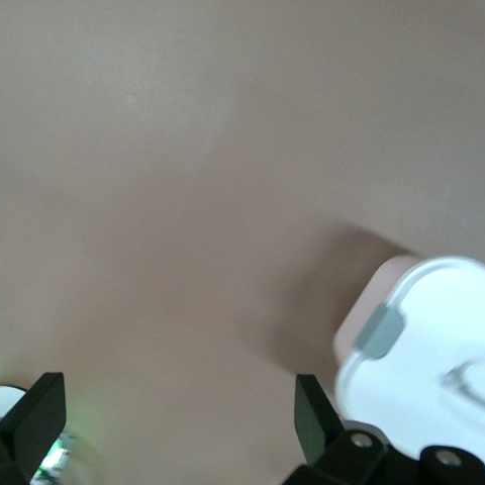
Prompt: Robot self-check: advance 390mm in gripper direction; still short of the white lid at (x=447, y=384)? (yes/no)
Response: no

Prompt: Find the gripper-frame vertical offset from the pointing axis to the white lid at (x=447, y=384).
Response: 125mm down

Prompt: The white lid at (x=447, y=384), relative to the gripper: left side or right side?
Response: right

